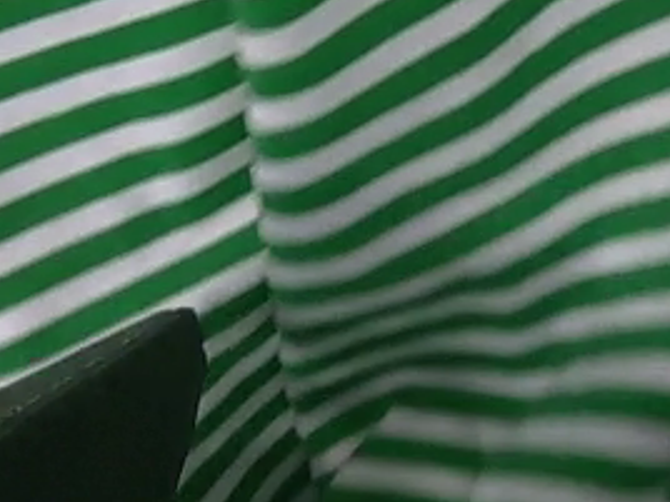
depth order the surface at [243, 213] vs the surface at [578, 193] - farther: surface at [243, 213]
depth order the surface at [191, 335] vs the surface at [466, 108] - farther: surface at [191, 335]
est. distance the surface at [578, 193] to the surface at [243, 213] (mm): 53
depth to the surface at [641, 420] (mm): 128
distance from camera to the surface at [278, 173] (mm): 138
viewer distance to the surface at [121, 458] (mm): 128
